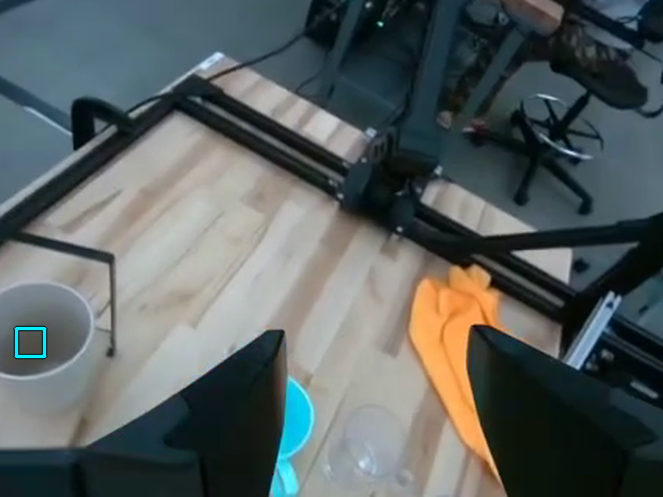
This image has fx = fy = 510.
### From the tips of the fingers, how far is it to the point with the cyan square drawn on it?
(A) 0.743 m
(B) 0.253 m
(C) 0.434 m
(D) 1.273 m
C

